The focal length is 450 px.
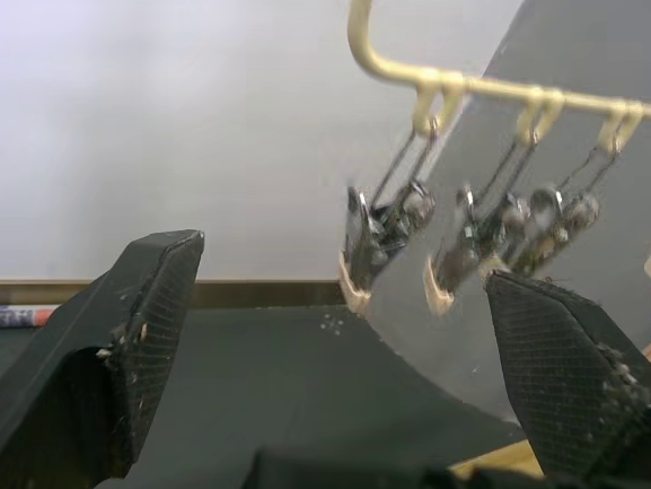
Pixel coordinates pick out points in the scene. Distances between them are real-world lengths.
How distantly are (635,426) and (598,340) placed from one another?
0.55 inches

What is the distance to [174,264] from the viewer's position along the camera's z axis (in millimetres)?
82

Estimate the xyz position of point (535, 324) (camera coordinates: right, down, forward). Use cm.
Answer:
(4.1, 1.6, 8.7)

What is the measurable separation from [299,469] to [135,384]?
29 millimetres

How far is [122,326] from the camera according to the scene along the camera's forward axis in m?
0.063

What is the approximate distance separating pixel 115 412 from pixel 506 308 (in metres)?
0.080

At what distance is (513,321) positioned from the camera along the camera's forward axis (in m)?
0.096

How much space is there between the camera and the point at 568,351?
7.7cm

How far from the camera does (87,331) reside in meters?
0.063

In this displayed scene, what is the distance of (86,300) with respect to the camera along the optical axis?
0.069 m

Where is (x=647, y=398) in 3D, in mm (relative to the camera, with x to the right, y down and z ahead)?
(45, 22, 63)

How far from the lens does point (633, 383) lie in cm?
6.6

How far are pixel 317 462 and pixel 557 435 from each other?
4.7cm

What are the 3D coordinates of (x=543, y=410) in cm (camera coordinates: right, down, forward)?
(3.9, 3.0, 8.1)

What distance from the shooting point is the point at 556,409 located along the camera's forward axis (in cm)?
7.8

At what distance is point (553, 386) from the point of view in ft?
0.262
